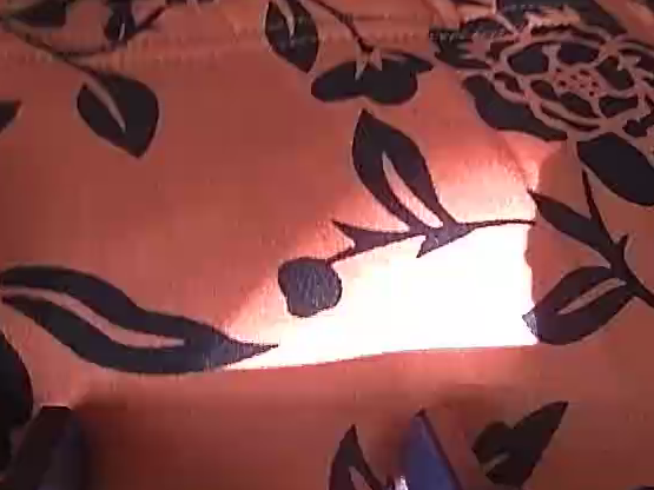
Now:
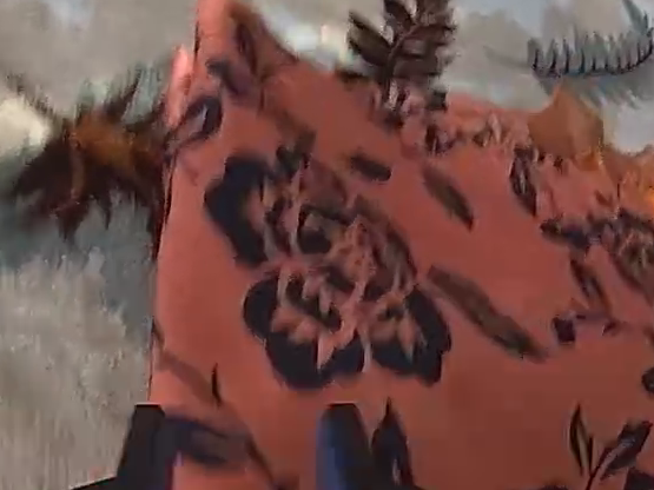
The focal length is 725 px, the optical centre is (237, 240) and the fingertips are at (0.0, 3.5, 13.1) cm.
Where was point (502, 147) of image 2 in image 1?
out of view
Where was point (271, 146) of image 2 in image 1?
out of view
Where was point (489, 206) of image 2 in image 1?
[202, 90]
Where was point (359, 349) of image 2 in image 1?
out of view
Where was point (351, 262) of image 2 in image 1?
out of view
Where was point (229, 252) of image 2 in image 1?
out of view
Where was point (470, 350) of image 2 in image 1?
[78, 393]
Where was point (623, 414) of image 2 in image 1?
[475, 412]
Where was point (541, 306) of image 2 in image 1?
[262, 254]
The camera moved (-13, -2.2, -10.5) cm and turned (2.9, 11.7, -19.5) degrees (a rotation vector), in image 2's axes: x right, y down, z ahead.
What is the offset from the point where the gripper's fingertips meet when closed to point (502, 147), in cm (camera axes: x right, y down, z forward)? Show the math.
Same point in image 1: out of view, so can't triangulate
Estimated depth ≈ 29.8 cm
Right of the camera ≈ 11.5 cm
Down from the camera ≈ -4.0 cm
From the fingertips = (right, down, depth) - fingertips = (11.5, -4.0, 29.8) - (0.0, 3.5, 13.1) = (11.5, -7.5, 16.7) cm
Between the fingers? no
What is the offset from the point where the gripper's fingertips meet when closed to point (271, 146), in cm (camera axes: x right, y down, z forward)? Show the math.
Same point in image 1: out of view, so can't triangulate
Estimated depth ≈ 22.7 cm
Right of the camera = (x - centre x) * depth / focal length = (271 - 237) * 22.7 / 725 = 1.1 cm
Down from the camera = (y - centre y) * depth / focal length = (146 - 240) * 22.7 / 725 = -2.9 cm
From the fingertips = (right, down, depth) - fingertips = (1.1, -2.9, 22.7) - (0.0, 3.5, 13.1) = (1.1, -6.4, 9.6) cm
Between the fingers? no
